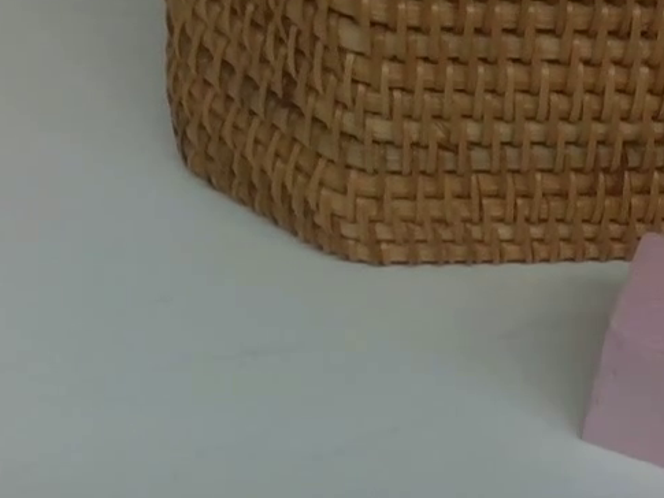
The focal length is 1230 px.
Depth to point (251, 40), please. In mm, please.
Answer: ~283 millimeters
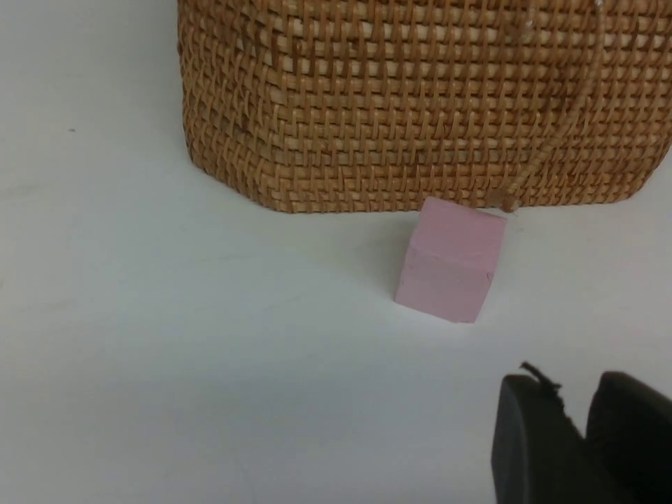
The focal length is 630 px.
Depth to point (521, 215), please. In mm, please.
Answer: ~322 millimeters
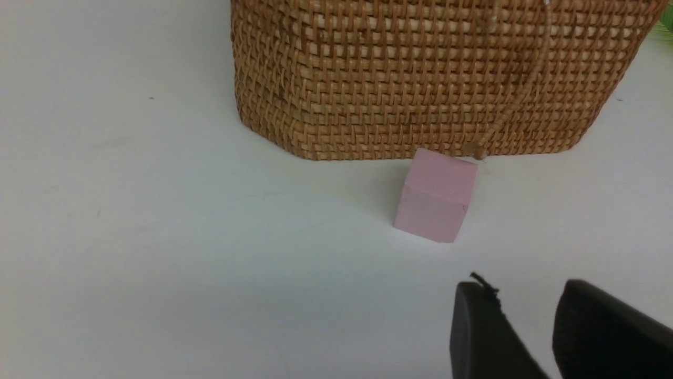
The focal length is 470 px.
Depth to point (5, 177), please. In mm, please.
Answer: ~270 millimeters
